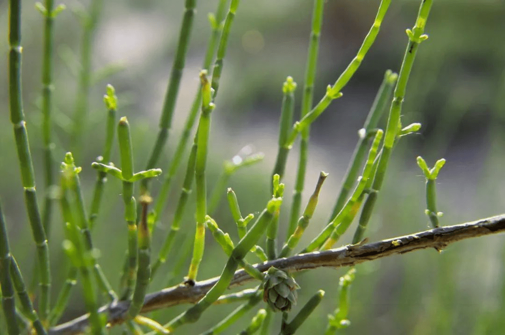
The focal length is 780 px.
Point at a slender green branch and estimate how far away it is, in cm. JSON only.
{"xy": [200, 174], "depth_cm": 13.6}
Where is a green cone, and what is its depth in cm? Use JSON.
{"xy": [279, 290], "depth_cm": 13.5}
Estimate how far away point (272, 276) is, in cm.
13.7
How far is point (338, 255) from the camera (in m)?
0.138
